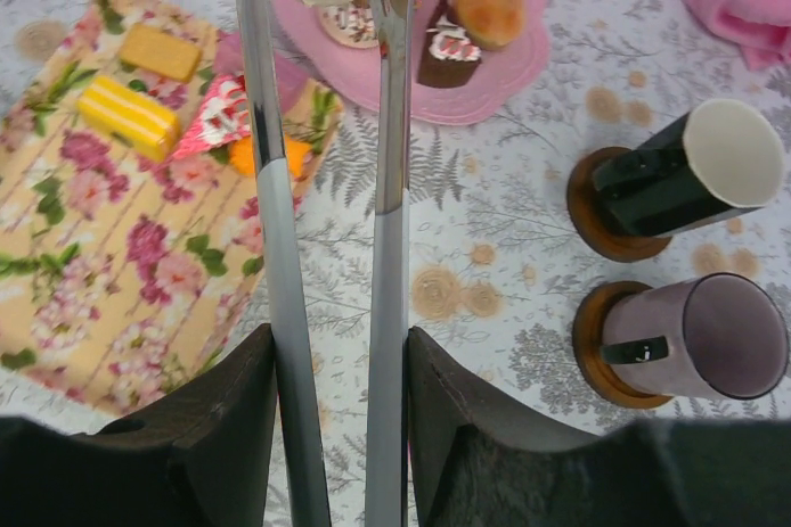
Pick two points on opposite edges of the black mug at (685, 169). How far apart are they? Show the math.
Real size ≈ 7.7 cm
Endpoints: (670, 124), (705, 224)
Size in pixels = sqrt((705 - 670)^2 + (224 - 124)^2) = 106 px
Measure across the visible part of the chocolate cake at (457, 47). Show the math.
Real size ≈ 4.8 cm
Endpoints: (424, 41), (481, 52)
Size in pixels = sqrt((481 - 424)^2 + (52 - 41)^2) = 58 px
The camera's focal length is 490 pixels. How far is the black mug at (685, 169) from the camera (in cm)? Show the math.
Depth = focal length * real size / size in pixels = 490 * 7.7 / 106 = 35.6 cm
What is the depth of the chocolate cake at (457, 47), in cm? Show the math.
Depth = focal length * real size / size in pixels = 490 * 4.8 / 58 = 40.6 cm
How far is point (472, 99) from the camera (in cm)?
43.5
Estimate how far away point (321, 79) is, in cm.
42.0
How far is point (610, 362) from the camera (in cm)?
35.3
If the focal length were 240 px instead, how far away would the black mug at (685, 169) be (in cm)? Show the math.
Depth = focal length * real size / size in pixels = 240 * 7.7 / 106 = 17.4 cm
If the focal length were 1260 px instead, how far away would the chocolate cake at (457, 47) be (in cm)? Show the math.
Depth = focal length * real size / size in pixels = 1260 * 4.8 / 58 = 104.3 cm
